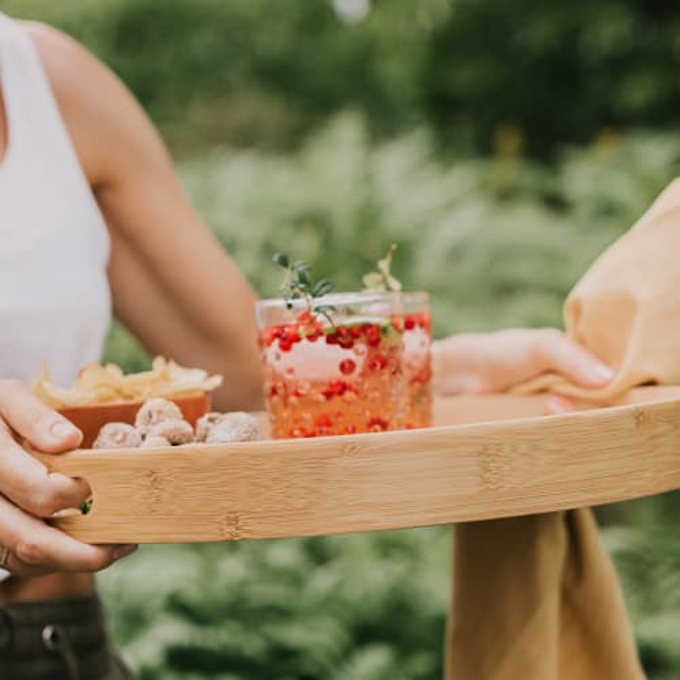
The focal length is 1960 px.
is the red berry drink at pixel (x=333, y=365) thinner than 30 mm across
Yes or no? no
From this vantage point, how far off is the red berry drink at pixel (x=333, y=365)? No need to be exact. 1175 mm
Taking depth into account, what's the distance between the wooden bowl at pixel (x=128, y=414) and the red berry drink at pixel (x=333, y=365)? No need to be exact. 126 mm
